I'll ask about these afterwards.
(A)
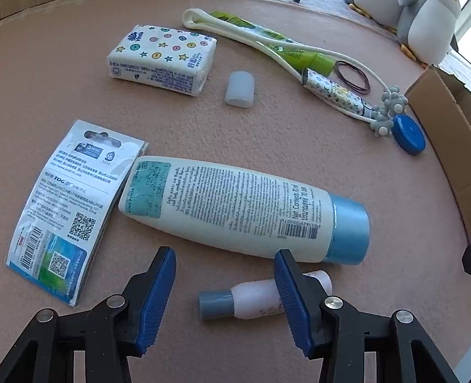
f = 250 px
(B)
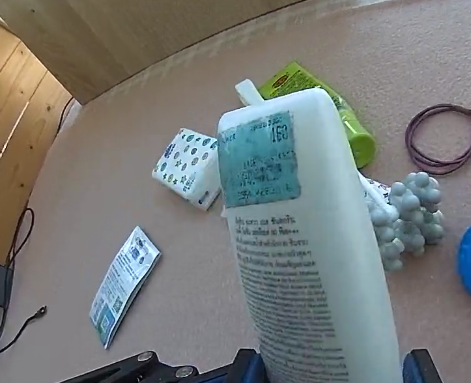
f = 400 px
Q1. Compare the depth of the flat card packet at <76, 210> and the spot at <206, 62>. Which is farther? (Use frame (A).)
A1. The spot at <206, 62>

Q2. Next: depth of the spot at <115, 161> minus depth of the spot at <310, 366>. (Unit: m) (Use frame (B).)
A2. Roughly 0.413 m

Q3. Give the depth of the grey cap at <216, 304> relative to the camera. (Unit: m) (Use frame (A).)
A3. Roughly 0.114 m

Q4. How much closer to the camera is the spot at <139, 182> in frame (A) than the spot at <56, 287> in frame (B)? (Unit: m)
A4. 0.346 m

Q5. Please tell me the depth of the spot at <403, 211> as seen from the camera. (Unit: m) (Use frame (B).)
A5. Roughly 0.177 m

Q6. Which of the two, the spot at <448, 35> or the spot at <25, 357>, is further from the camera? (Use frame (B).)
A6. The spot at <25, 357>

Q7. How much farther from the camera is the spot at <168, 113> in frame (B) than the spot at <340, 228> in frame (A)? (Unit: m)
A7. 0.337 m

